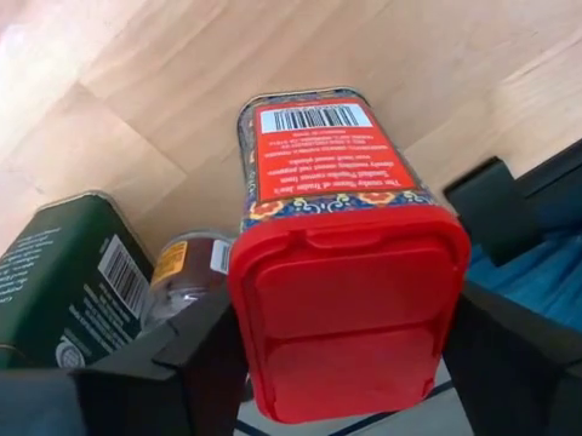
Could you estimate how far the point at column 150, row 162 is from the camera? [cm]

Around 14.5 cm

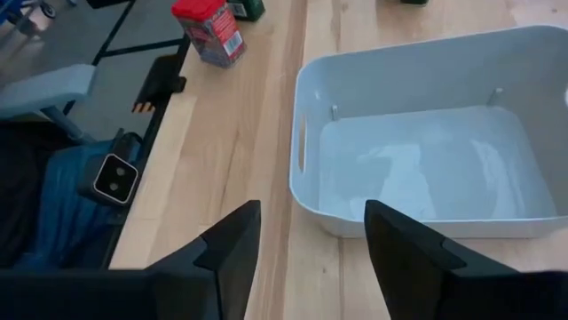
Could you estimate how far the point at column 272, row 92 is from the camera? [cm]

Around 34.8 cm

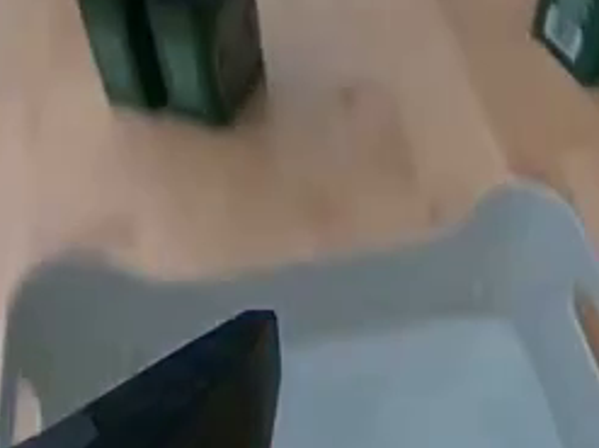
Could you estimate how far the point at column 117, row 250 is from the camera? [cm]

Around 37.4 cm

